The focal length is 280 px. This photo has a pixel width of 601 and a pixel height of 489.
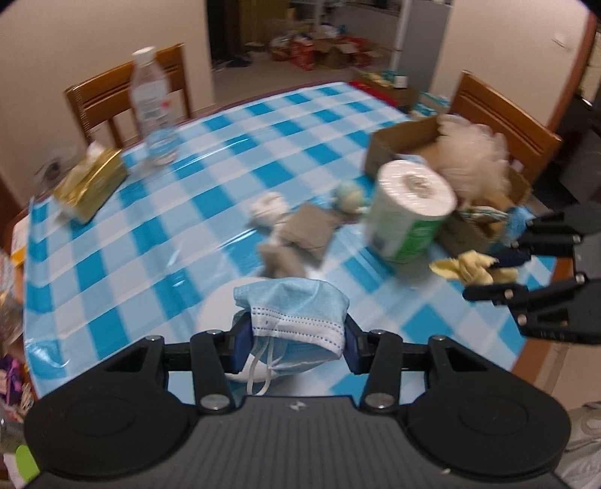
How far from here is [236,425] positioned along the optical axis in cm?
5.0

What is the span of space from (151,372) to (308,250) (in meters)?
0.275

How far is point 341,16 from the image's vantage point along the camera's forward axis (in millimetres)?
3211

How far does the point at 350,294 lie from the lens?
326 mm

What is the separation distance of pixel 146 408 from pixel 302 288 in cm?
9.7

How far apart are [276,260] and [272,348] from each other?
0.597ft

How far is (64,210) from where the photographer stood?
13.73 inches

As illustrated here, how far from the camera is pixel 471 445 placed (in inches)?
1.47

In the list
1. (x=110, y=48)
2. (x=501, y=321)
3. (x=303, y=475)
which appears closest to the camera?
(x=303, y=475)

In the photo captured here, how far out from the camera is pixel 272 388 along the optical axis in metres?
0.259

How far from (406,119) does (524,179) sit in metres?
0.323

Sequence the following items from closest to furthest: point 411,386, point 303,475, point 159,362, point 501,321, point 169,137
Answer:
point 303,475
point 159,362
point 411,386
point 501,321
point 169,137

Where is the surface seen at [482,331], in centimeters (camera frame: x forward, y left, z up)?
(29.9, -24.3, -10.5)

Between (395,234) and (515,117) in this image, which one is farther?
(515,117)

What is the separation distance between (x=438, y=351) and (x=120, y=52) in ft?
6.617

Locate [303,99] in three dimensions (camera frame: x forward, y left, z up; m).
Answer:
(0.611, -0.014, 0.371)

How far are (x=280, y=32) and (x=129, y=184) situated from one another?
3571 millimetres

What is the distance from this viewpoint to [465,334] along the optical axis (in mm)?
298

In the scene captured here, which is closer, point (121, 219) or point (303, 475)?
point (303, 475)

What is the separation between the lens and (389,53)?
3.008m

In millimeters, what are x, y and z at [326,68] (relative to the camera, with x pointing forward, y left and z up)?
(2648, -317, 2061)

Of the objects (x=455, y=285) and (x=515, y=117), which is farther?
(x=515, y=117)

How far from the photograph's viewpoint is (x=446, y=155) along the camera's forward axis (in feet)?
1.212
